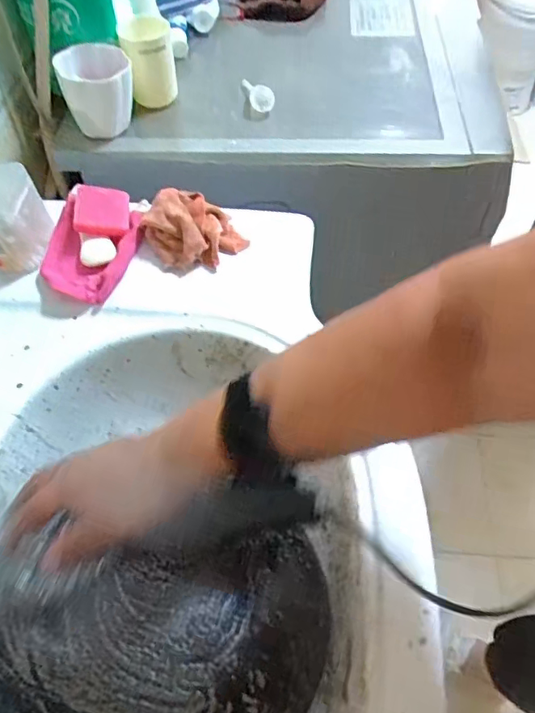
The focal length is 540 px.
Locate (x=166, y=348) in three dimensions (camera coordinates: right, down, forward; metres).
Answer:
(-0.107, -0.009, 0.570)

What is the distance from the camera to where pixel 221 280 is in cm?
59.4

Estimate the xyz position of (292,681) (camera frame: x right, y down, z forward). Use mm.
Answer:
(17, 219, 366)

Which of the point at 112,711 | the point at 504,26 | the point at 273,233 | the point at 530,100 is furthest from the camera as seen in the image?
the point at 530,100

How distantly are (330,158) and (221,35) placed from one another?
39.7cm

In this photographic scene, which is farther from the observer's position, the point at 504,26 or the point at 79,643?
the point at 504,26

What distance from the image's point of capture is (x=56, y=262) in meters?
0.610

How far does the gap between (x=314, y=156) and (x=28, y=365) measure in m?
0.416

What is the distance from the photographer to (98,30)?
0.700 m

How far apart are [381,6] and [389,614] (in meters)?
0.962

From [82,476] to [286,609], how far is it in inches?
6.93

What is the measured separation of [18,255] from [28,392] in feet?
0.519

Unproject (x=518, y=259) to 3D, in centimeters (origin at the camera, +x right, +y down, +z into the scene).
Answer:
(11.9, -4.6, 25.7)

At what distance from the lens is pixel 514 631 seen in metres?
0.883

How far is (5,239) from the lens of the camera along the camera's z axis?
56.7 cm

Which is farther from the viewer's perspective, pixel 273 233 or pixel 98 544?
pixel 273 233

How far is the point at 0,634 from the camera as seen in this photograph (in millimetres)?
368

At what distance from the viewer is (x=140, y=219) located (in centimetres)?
62.5

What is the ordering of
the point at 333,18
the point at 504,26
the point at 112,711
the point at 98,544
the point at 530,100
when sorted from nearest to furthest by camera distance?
the point at 112,711, the point at 98,544, the point at 333,18, the point at 504,26, the point at 530,100

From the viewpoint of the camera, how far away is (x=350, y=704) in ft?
1.256

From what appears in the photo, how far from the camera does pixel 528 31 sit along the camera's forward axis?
1.838m

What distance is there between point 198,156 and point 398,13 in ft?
1.630

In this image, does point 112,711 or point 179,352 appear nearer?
point 112,711
